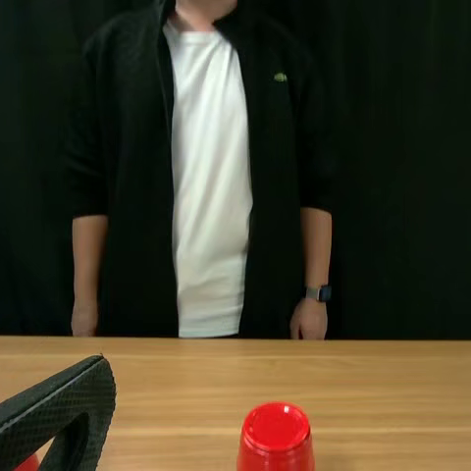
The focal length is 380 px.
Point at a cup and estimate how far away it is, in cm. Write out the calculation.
Pixel: (275, 444)
Edge pixels: (241, 436), (310, 436)
Size in the image = 310 - 241 = 69 px
True size ≈ 6.2 cm
Distance from the camera = focal length × true size / size in the image = 380 × 6.2 / 69 = 34.1 cm
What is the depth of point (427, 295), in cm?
103.4
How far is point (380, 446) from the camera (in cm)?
47.2
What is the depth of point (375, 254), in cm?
98.8
